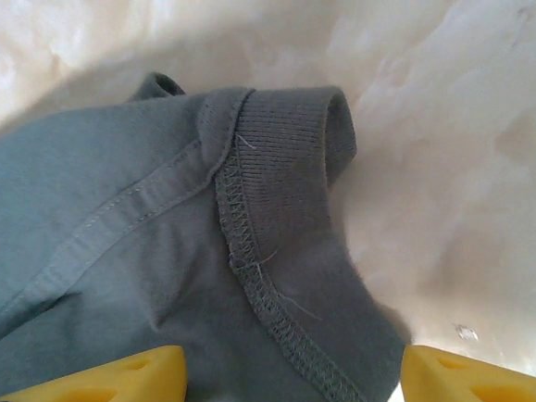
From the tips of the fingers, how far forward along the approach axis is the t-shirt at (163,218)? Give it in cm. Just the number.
2.7
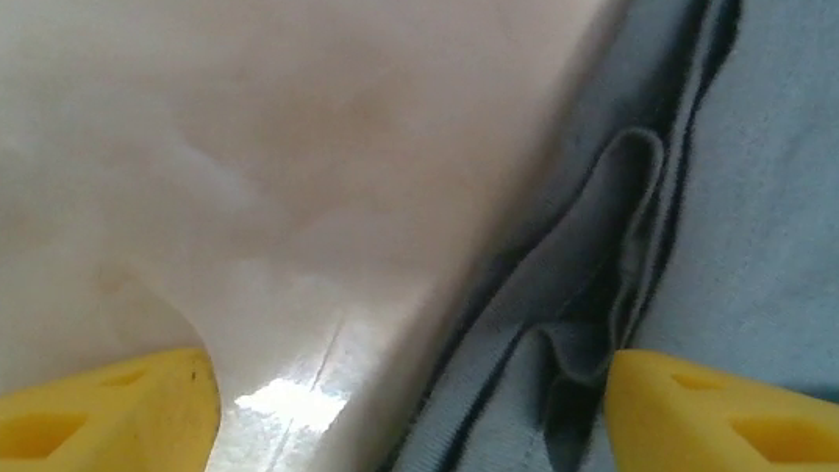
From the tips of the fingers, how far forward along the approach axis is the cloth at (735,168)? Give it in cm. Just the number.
2.5
